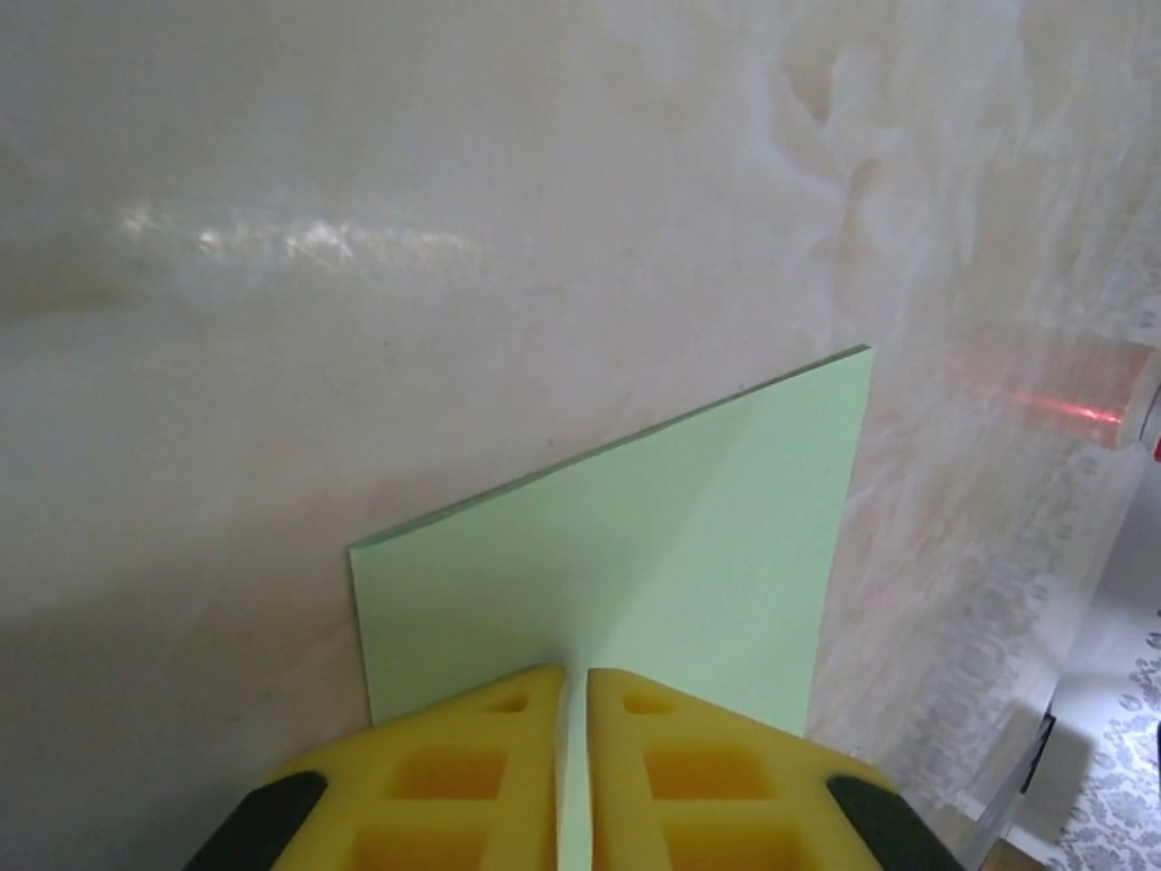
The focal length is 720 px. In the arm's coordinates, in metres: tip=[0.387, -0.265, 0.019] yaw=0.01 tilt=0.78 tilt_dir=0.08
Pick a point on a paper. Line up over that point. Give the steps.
Paper: at (666, 554)
Spot straight below the gripper: (561, 692)
Error right in the image ≈ 0.020 m
Error up in the image ≈ 0.013 m
Image right, in the arm's axes = (cos(yaw), sin(yaw)) = (cos(0.01), sin(0.01)) = (1.000, 0.010)
Image up, in the arm's axes = (-sin(yaw), cos(yaw)) = (-0.010, 1.000)
Move = error right · image right + error up · image up = 0.020 · (1.000, 0.010) + 0.013 · (-0.010, 1.000) = (0.020, 0.013) m
New position = tip + move = (0.387, -0.265) + (0.020, 0.013) = (0.407, -0.252) m
Distance to move = √(0.020² + 0.013²) = 0.024 m
Already lined up (within 0.02 m)? 0.024 ≥ 0.02, so no
